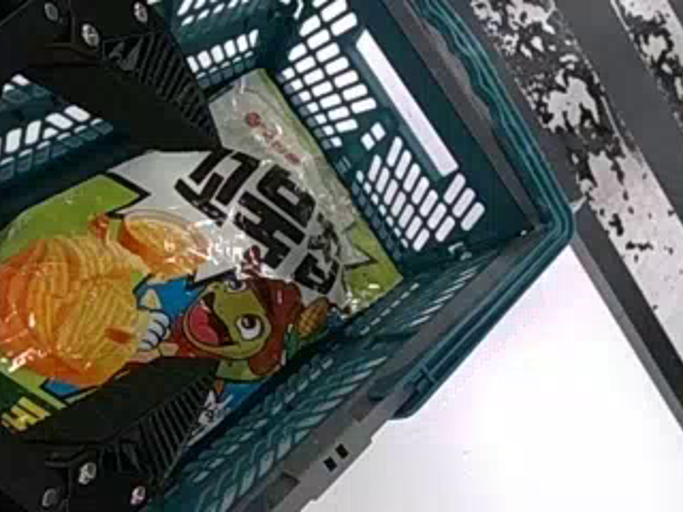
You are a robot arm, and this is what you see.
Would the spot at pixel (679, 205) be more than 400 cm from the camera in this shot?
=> No
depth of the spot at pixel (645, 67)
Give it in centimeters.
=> Approx. 179 cm
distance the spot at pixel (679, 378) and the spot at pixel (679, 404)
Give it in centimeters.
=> Approx. 9 cm
